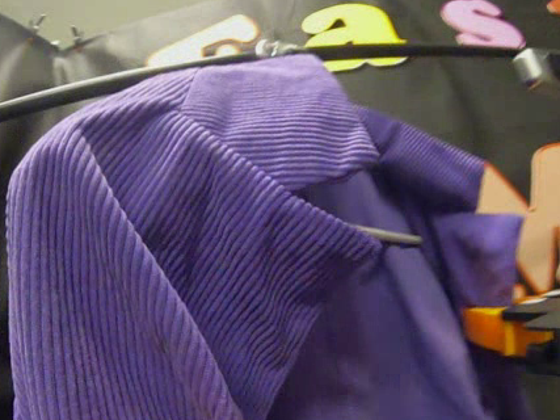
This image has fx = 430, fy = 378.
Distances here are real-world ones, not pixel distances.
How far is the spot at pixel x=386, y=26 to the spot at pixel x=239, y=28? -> That's roughly 320mm.
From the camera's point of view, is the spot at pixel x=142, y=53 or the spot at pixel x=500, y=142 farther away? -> The spot at pixel x=142, y=53.
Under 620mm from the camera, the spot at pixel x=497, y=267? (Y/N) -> Y.
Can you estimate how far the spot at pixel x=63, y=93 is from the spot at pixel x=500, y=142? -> Straight line: 699mm.
